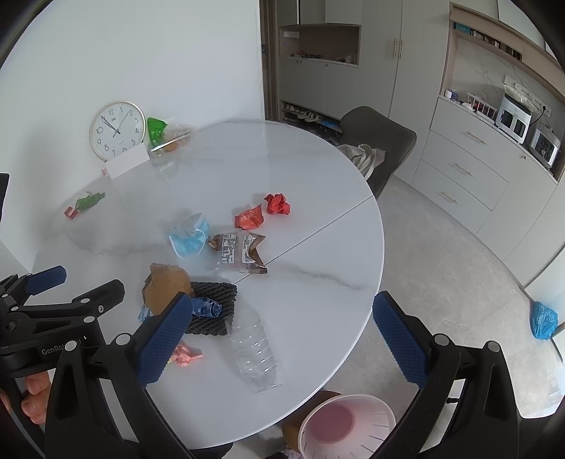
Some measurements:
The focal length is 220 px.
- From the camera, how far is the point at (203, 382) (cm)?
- The point at (203, 382) sits about 27.3 cm away.
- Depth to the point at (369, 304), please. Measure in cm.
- The camera is 36.0 cm from the point at (369, 304).
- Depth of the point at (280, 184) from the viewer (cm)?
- About 58.9 cm from the camera.
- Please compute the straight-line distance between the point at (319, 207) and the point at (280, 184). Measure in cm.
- roughly 13.3 cm
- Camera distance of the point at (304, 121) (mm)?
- The camera is 2440 mm from the point at (304, 121).
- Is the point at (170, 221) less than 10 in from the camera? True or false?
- false
